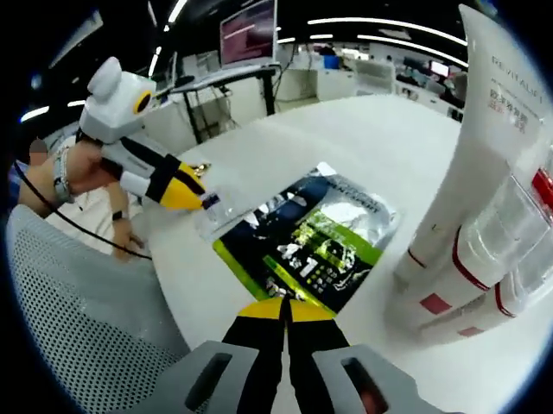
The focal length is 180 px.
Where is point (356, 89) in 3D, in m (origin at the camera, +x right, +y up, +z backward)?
(0.758, 1.376, -1.547)

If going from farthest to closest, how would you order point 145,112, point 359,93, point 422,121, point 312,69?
point 312,69 > point 359,93 > point 145,112 > point 422,121

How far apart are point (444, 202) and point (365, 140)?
25.9 cm

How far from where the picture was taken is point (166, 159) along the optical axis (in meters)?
0.181

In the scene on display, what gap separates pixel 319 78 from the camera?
7.294 ft

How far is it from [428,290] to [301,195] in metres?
0.149

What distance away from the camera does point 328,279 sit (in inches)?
5.08

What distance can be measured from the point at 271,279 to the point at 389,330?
0.325 feet

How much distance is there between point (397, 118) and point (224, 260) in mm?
551

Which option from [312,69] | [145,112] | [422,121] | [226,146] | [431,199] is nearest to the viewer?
[431,199]

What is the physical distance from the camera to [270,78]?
0.560 metres

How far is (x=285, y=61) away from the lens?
2.487 metres

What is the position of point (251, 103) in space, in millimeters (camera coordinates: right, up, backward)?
(-354, 1104, -1535)

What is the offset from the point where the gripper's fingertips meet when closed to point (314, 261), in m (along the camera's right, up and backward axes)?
(0.010, 0.018, -0.012)

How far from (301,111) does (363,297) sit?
44.4cm

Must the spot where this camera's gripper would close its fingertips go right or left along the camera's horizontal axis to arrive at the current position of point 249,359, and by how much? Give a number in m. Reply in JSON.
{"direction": "left", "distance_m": 0.024}

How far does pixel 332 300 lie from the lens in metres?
0.118

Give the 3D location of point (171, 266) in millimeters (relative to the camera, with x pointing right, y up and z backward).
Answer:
(-112, -50, -146)

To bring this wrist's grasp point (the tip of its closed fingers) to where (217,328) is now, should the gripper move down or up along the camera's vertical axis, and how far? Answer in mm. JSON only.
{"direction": "down", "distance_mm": 29}

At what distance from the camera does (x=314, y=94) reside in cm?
289.4

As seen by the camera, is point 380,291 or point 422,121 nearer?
point 380,291

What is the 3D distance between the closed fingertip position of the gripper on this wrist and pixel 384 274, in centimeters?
6.9

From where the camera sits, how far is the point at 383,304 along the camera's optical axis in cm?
11.2

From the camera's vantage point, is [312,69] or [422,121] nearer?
[422,121]

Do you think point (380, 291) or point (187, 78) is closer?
point (380, 291)

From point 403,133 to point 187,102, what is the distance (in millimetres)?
1460

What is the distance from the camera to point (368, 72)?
129.6 centimetres
